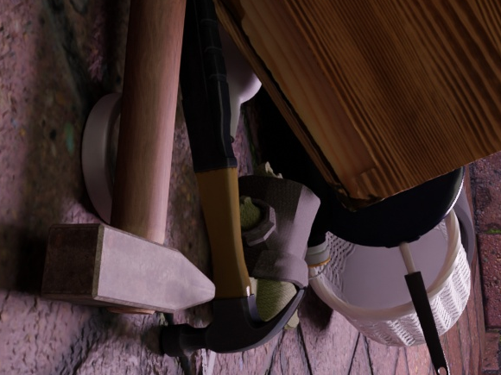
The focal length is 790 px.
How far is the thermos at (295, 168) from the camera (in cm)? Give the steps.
Opposite edges: (257, 94), (328, 261)
Real span across the view: about 19.9 cm
Span in the image = sqrt((328 - 257)^2 + (261 - 94)^2) = 181 px
Distance = focal length * real span / span in the image = 790 * 19.9 / 181 = 86.9 cm
